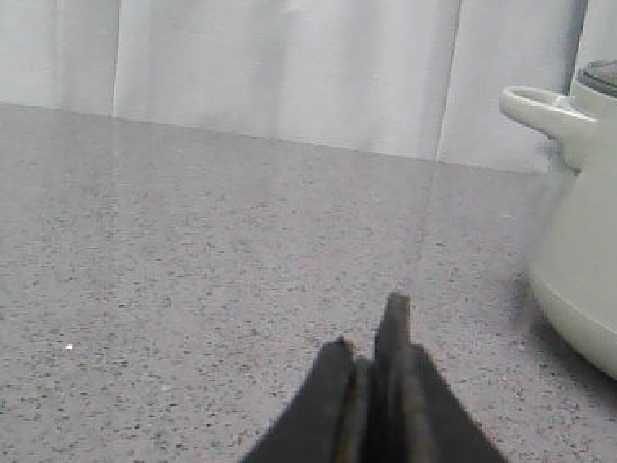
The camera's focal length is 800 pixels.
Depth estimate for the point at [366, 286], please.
Roughly 45.1 cm.
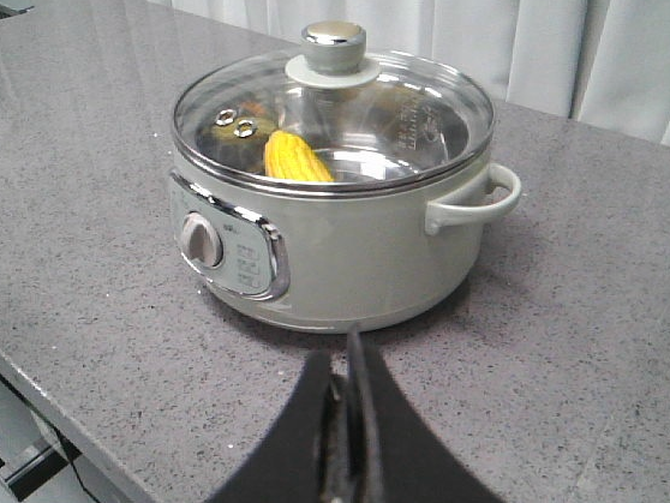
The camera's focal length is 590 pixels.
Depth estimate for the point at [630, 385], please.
Roughly 40.9 cm.
